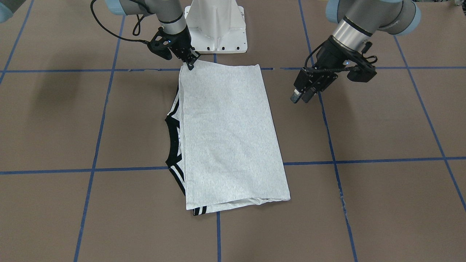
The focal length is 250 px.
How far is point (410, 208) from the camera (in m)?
0.809
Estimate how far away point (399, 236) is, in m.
0.765
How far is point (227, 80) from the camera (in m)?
0.959
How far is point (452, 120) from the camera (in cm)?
95.3
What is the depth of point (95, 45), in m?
1.019
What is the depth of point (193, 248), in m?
0.727
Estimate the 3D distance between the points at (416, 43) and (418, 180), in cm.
64.6
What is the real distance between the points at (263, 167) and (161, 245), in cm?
38.6
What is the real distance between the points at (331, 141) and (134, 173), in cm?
67.8
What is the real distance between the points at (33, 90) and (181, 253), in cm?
79.5
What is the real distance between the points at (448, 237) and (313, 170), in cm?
44.5
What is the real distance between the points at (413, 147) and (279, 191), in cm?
52.0
